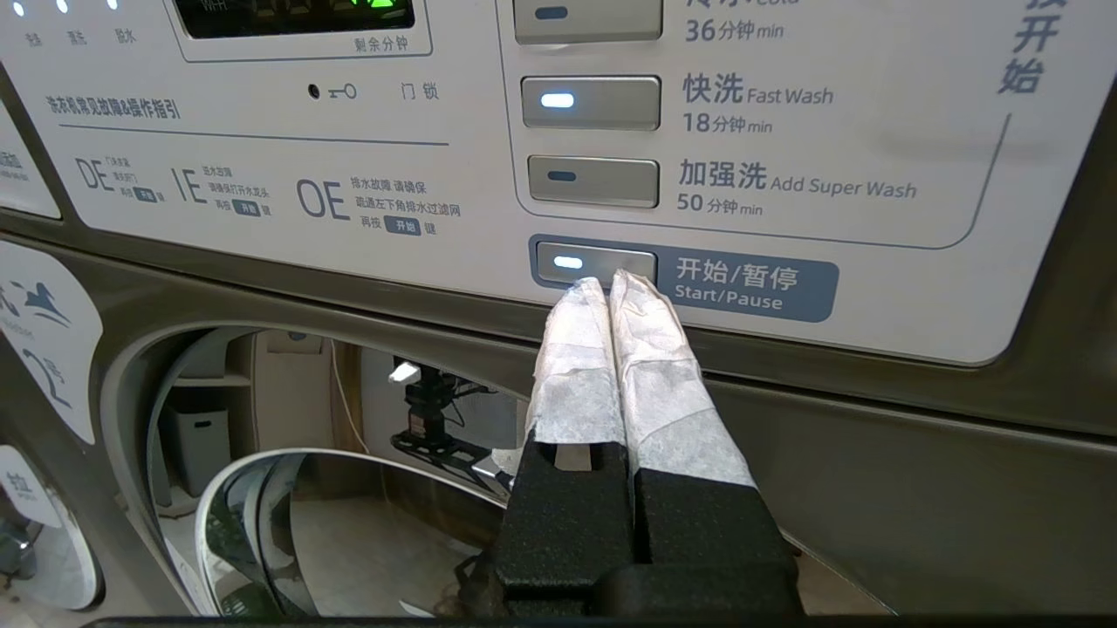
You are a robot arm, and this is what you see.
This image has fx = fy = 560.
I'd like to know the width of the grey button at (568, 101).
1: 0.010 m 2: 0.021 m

1: 0.010 m

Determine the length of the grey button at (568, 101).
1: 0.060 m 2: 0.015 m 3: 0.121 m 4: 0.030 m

4: 0.030 m

